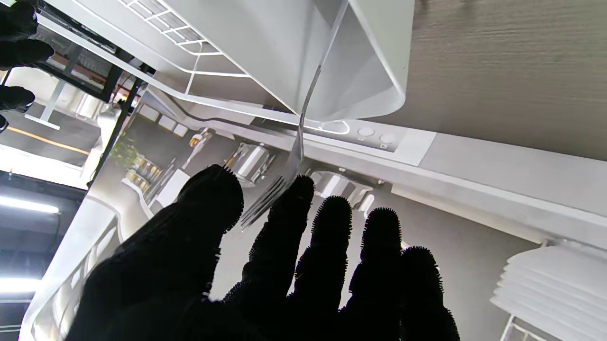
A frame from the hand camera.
Question: i need the depth for the spot at pixel 55,263
Report lengths in inches. Digits only.
Answer: 33.3

Question: If I drew a straight line from the spot at pixel 55,263 to the spot at pixel 163,226, how long would it be, in inches? Digits only.
Answer: 44.1

Question: What depth would a depth sensor at the camera report for the spot at pixel 390,136, in inches? Digits only.
Answer: 15.3

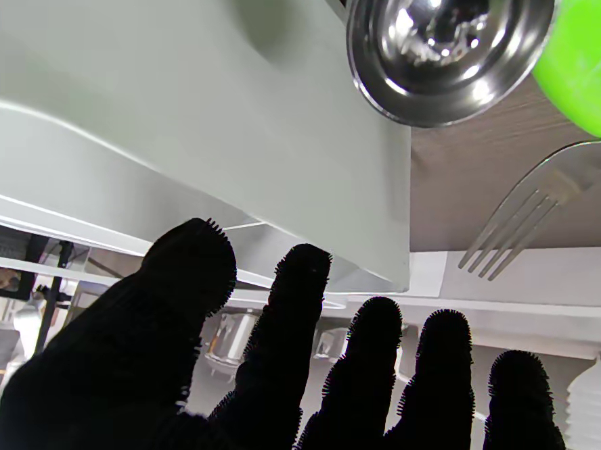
Question: i need the depth for the fork @ 562,180
Report lengths in inches. Digits only.
Answer: 4.3

Question: If I drew a straight line from the spot at pixel 441,28 to the fork @ 562,180, how long would it be, in inches? Digits only.
Answer: 3.0

Question: What depth would a depth sensor at the camera report for the spot at pixel 394,101, in inches? Digits only.
Answer: 2.6

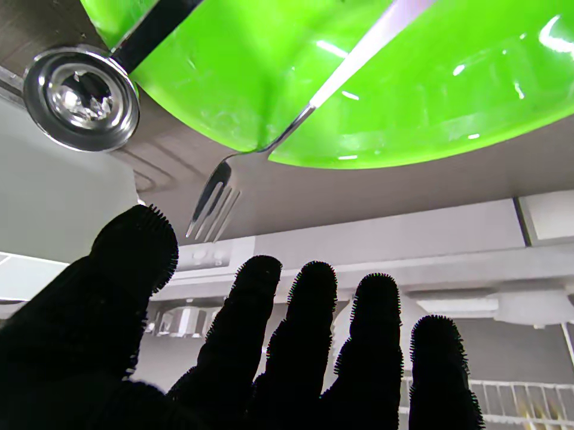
Question: i need the depth for the fork @ 213,202
Report lengths in inches. Digits only.
Answer: 6.6

Question: If I drew a straight line from the fork @ 213,202 to the spot at pixel 547,228, how long would it be, in inches? Digits only.
Answer: 13.4

Question: What depth would a depth sensor at the camera report for the round bowl @ 81,98, in inches? Digits only.
Answer: 3.9

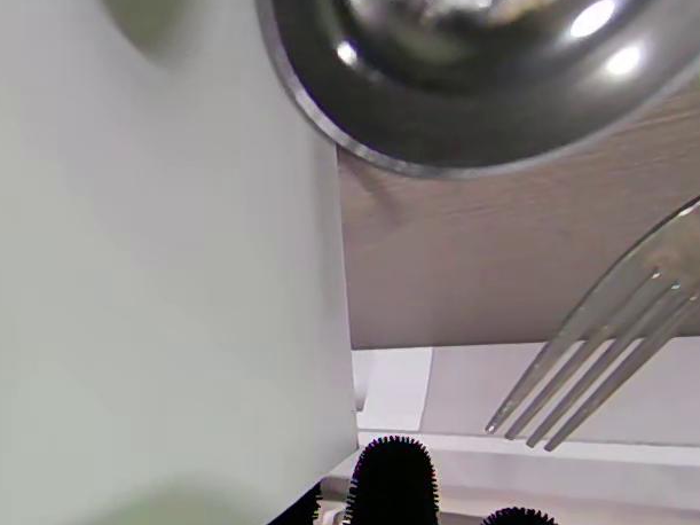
Question: i need the depth for the fork @ 674,280
Report lengths in inches. Digits only.
Answer: 4.3

Question: If I drew a straight line from the fork @ 674,280 to the spot at pixel 587,198, how long would it be, in inches? Digits only.
Answer: 4.9

Question: What depth would a depth sensor at the camera report for the spot at pixel 698,369, in inches? Digits only.
Answer: 14.0

